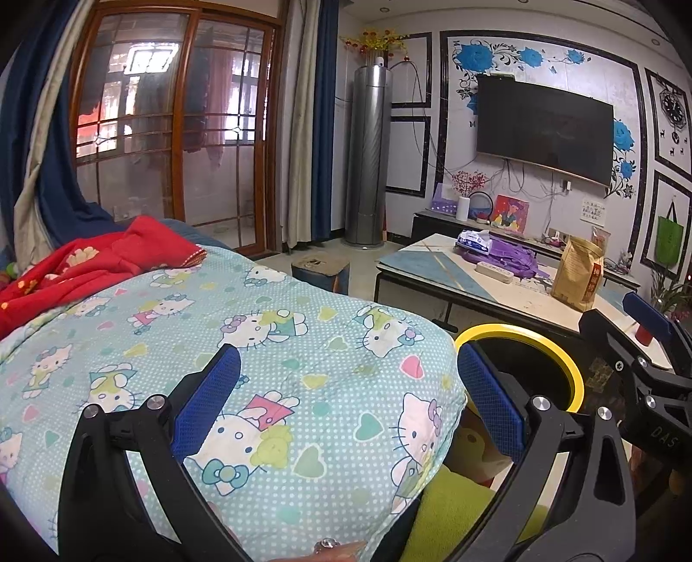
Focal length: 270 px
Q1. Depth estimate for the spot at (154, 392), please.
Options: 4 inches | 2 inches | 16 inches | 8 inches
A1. 8 inches

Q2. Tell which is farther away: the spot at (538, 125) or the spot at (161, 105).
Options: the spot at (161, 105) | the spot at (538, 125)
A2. the spot at (538, 125)

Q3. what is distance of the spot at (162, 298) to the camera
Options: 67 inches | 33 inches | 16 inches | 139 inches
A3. 16 inches

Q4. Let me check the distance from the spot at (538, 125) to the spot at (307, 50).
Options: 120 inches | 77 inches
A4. 77 inches

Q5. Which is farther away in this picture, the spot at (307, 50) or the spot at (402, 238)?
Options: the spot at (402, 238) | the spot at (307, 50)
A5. the spot at (402, 238)

